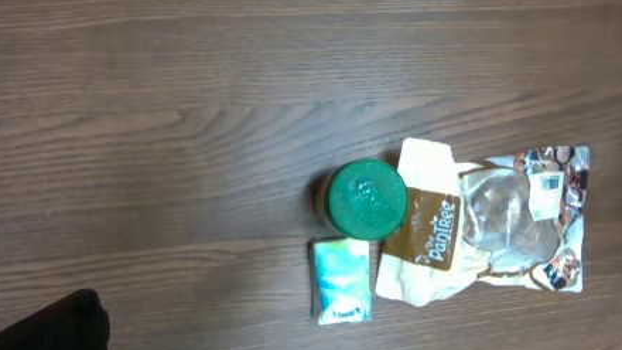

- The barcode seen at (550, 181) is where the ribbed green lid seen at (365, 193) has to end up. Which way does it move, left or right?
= right
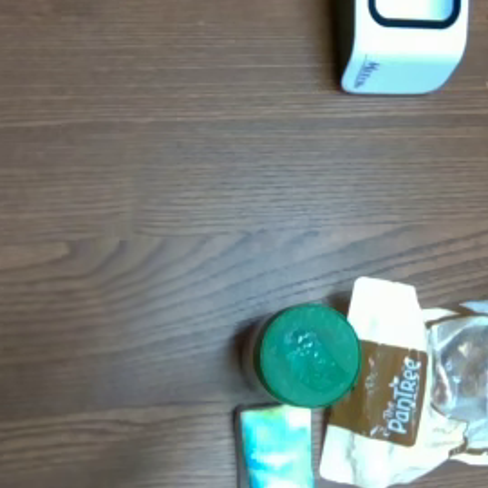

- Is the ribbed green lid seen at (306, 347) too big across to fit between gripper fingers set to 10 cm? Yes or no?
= No
